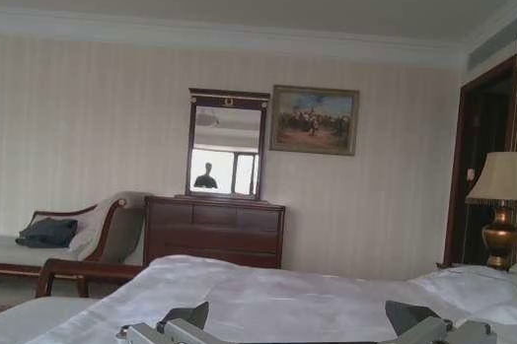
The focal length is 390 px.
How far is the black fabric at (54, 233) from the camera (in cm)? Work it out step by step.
True size ~ 44.7 cm
Edges: (20, 233), (75, 233)
Apparent size = 75 - 20 = 55 px
Depth = focal length * true size / apparent size = 390 * 44.7 / 55 = 317.0 cm
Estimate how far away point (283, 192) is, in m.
3.712
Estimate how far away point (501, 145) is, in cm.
345.9
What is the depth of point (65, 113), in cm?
366.3
